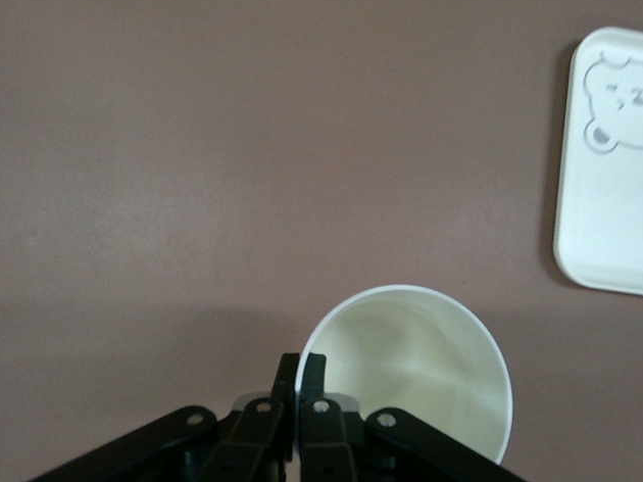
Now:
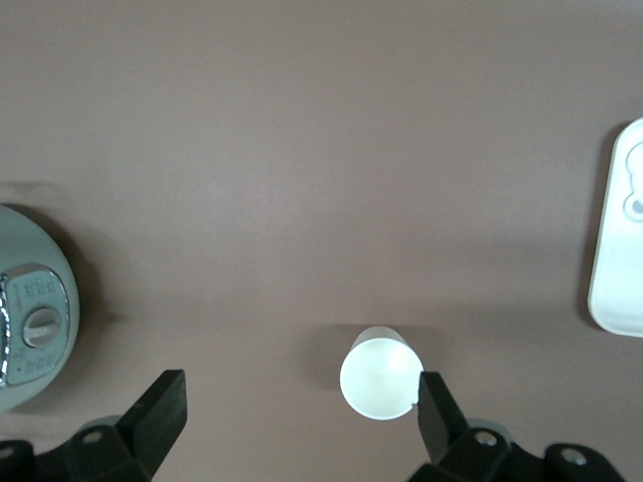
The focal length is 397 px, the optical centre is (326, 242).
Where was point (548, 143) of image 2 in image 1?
[498, 56]
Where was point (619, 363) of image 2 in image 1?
[593, 329]
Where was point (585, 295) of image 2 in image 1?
[550, 243]
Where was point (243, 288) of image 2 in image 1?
[87, 230]
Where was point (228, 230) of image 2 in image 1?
[70, 144]
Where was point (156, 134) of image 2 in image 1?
out of view
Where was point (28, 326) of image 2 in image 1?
out of view
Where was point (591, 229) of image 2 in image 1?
[551, 160]
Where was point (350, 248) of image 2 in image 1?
[251, 175]
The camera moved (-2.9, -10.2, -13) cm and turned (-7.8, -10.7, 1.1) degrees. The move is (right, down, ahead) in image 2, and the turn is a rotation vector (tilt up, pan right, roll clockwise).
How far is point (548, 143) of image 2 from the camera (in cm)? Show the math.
Same point in image 1: (498, 56)
Lens distortion: small
Without the rotation = (498, 56) rotated by (7.8, 10.7, -1.1) degrees = (610, -47)
Parallax in y = -47 - 143 = -190 px
Pixels from centre = -47 - 242 = -289 px
Depth = (focal length * move down - pixels from centre * move ahead) / parallax = (397 * (-10.2) - (-289) * (-13)) / (-190) = (-4049.4 - 3757) / (-190) = -7806.4 / (-190) = 41.1 cm
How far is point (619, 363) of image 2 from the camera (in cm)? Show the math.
Same point in image 1: (593, 329)
Lens distortion: small
Without the rotation = (593, 329) rotated by (7.8, 10.7, -1.1) degrees = (711, 276)
Parallax in x = 711 - 619 = 92 px
Pixels from centre = 711 - 326 = 385 px
Depth = (focal length * move right - pixels from centre * move ahead) / parallax = (397 * (-2.9) - 385 * (-13)) / 92 = (-1151.3 - (-5005)) / 92 = 3853.7 / 92 = 41.9 cm
